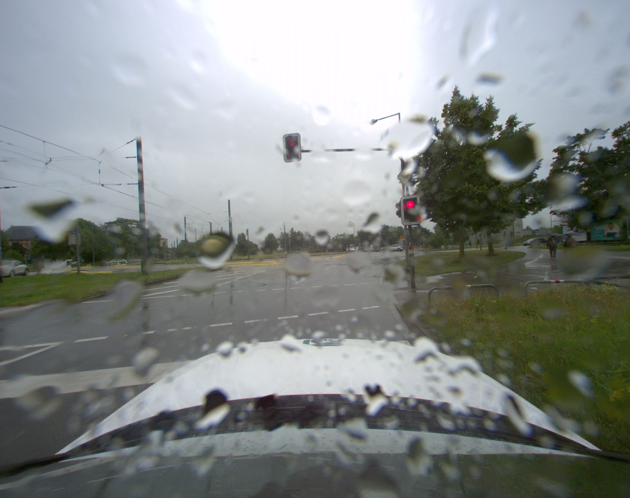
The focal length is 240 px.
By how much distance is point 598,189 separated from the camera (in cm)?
3144

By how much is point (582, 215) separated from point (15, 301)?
177ft

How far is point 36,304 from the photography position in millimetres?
7499

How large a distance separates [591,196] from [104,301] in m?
52.2

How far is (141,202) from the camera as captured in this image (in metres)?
14.7

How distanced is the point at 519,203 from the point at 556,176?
23.2m

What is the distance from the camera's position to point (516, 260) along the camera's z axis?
16485mm

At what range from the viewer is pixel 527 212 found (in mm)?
20080

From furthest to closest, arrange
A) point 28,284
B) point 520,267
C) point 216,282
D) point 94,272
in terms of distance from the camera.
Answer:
point 94,272 → point 28,284 → point 520,267 → point 216,282

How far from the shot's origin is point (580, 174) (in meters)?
33.5

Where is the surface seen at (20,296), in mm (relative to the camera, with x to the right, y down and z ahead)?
(-10968, 1744, 9241)

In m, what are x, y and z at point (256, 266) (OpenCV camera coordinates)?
(-5.07, 1.45, 21.14)

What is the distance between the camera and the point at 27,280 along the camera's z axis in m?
16.8

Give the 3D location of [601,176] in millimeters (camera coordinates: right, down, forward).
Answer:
(37512, -9322, 30814)

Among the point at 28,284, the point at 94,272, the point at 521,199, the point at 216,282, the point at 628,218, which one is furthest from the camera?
the point at 628,218

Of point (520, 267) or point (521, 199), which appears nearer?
point (520, 267)

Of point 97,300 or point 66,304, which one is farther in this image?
point 97,300

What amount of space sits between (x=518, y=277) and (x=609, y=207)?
3740 cm

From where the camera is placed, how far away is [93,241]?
6696 cm

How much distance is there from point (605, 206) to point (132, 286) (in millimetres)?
50719

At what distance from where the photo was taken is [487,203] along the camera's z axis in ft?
46.1

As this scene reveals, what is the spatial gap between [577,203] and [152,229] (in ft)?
316
